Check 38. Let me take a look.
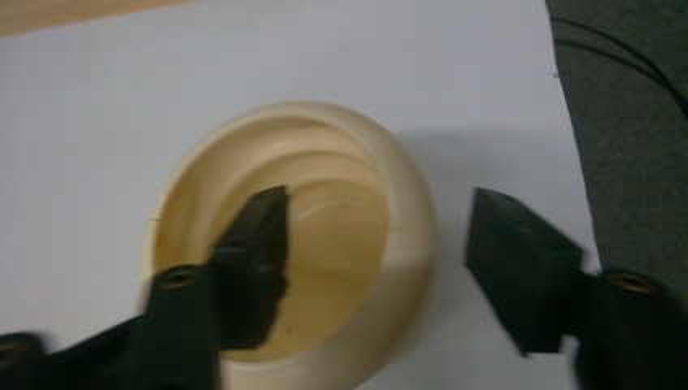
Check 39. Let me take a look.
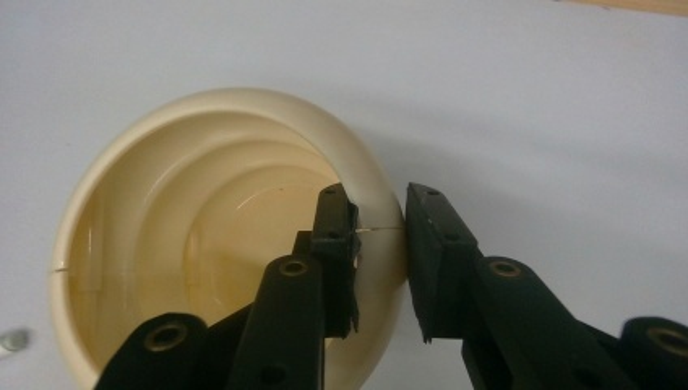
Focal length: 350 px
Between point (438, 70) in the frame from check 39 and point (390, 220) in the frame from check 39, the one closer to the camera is point (390, 220) in the frame from check 39.
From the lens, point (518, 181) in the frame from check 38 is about 19.5cm away.
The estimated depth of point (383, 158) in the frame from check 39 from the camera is 22.7cm.
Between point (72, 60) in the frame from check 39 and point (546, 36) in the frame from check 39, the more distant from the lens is point (72, 60) in the frame from check 39.
